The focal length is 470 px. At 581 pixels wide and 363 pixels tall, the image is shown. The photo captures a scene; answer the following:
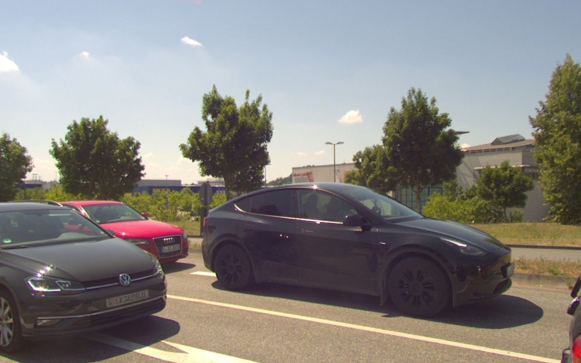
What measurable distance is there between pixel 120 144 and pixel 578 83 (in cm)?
3120

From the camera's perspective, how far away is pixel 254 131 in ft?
93.2

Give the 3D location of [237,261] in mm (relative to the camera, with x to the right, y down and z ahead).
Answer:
(-824, 1186, 7184)

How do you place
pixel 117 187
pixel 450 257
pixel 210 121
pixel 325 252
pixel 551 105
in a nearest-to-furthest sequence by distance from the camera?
pixel 450 257
pixel 325 252
pixel 551 105
pixel 210 121
pixel 117 187

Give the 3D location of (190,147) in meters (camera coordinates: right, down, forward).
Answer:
(-5.95, -1.97, 27.85)

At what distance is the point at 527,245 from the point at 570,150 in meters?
11.7

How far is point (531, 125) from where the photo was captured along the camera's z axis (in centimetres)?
2612

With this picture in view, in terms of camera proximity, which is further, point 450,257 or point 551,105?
point 551,105

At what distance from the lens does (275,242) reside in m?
6.68

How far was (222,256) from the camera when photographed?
717 cm

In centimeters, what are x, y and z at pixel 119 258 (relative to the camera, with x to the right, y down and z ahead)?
(-184, 81, 499)

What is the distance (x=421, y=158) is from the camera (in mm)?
29190

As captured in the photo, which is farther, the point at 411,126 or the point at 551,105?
the point at 411,126

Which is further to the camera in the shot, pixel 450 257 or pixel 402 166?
pixel 402 166

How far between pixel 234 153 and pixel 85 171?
15.9 m

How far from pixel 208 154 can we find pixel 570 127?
19090mm

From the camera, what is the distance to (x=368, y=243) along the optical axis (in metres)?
6.05

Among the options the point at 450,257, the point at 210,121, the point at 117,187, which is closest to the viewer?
the point at 450,257

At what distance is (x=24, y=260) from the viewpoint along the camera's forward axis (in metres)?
4.43

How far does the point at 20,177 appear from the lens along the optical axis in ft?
131

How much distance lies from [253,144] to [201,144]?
136 inches

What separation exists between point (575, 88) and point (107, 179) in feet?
103

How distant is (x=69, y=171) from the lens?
37567 mm
